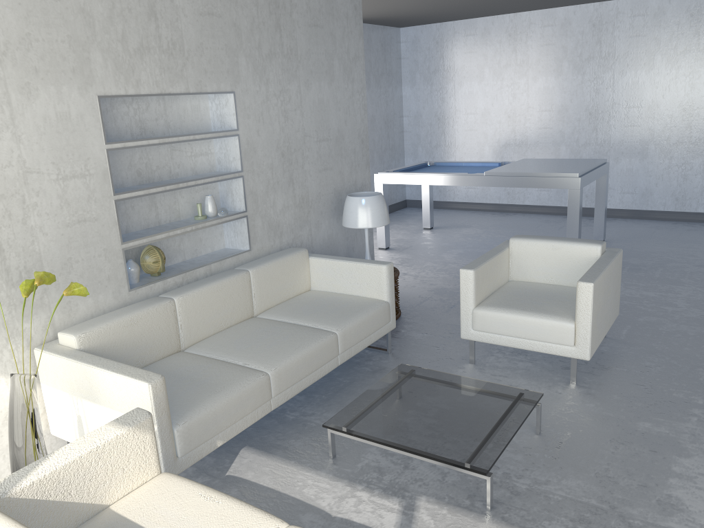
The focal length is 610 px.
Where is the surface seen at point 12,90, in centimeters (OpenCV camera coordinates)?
(-144, -74, 259)

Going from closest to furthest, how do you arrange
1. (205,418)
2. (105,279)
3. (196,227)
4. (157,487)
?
(157,487)
(205,418)
(105,279)
(196,227)

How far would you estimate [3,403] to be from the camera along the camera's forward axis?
106 inches

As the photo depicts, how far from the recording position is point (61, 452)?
187cm

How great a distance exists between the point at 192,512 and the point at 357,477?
94 centimetres

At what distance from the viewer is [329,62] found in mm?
4425

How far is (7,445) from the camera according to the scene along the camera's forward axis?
8.92 ft

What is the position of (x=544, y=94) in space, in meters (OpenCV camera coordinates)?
(2.39, -2.11, 7.58)

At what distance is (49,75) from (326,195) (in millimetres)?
2194

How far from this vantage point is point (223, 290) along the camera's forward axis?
3.41 metres

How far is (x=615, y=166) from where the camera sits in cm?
733

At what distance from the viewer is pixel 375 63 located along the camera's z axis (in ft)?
26.1

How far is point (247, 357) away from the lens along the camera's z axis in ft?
9.95

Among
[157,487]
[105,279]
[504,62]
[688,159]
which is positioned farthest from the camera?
[504,62]

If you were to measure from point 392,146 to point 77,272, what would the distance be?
616 cm

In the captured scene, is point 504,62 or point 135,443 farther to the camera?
point 504,62

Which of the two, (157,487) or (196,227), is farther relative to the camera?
(196,227)

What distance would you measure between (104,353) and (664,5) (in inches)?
267

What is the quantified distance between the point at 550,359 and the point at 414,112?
5.61 metres

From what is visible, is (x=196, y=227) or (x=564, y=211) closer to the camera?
(x=196, y=227)

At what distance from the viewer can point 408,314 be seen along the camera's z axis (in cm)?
459

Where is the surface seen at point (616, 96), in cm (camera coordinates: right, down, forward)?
(309, -196, 713)

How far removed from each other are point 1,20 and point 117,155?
892mm
